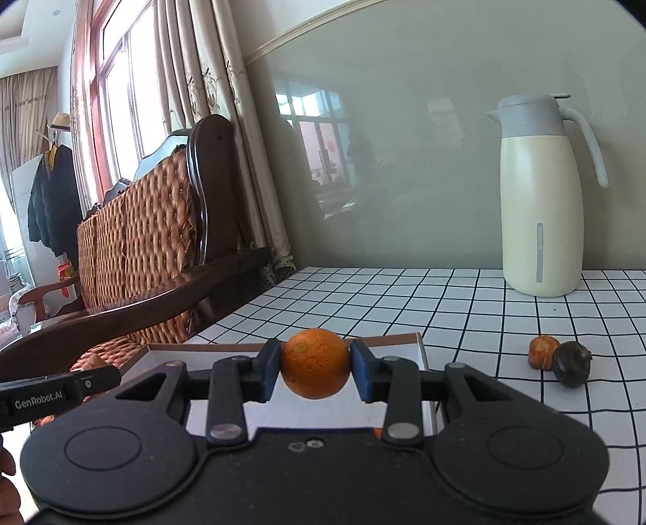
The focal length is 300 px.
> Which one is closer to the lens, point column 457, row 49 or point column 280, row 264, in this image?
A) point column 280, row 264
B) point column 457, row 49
B) point column 457, row 49
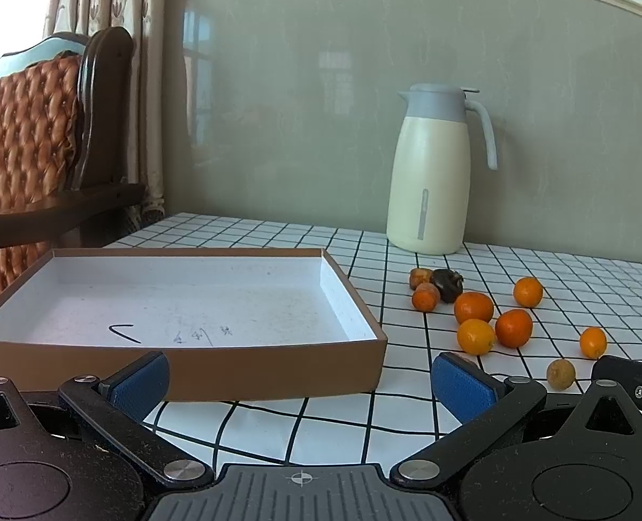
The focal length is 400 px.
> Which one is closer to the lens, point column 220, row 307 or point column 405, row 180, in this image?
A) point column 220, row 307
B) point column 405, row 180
A) point column 220, row 307
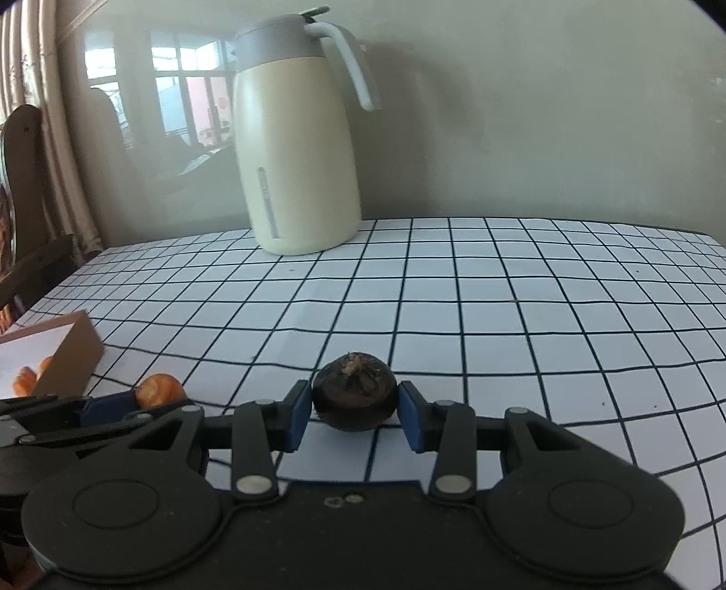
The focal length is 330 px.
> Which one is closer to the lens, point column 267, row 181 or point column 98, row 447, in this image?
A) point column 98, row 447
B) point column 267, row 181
A) point column 98, row 447
